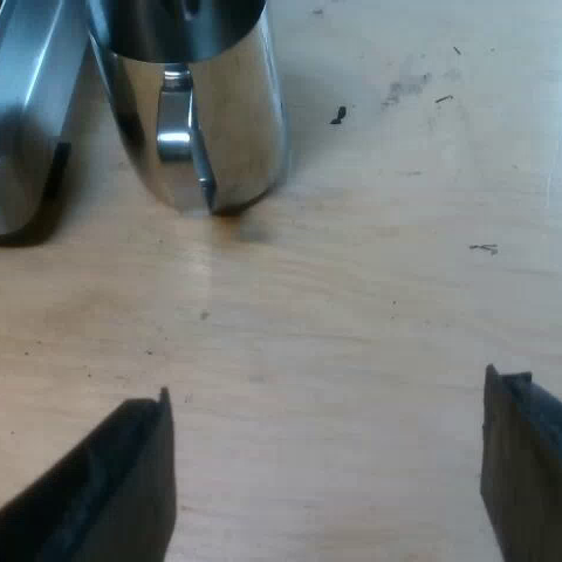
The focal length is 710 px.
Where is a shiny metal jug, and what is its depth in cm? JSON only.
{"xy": [186, 64], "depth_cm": 26.5}
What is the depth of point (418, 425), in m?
0.287
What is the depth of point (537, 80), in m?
0.383
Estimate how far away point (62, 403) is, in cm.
29.7
